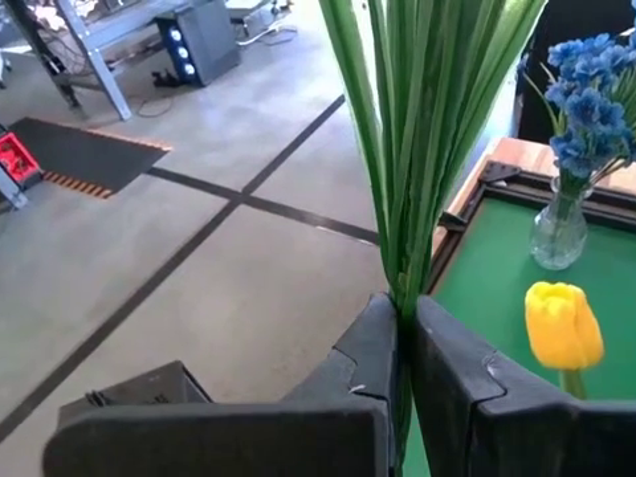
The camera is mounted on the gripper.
Find the difference in distance from the camera, pixel (297, 28) versus pixel (215, 350). (in metres) Number only.

2.17

What is the distance between the camera and pixel (301, 109)? (in metres) Number only.

2.77

What is the range offset of pixel (256, 369) behind pixel (425, 350)? (in metres) Number only.

1.44

Hey, which is nearer the camera, pixel (312, 123) or pixel (253, 219)?

pixel (253, 219)

How far is pixel (297, 28) from pixel (253, 219)? (in metres) Number only.

2.42

Please compute the straight-line distance between pixel (256, 369) and pixel (312, 123). (in metres) Number only.

1.61

Can you estimate how far pixel (215, 350) is from pixel (425, 350)? (in metres) Number only.

1.63

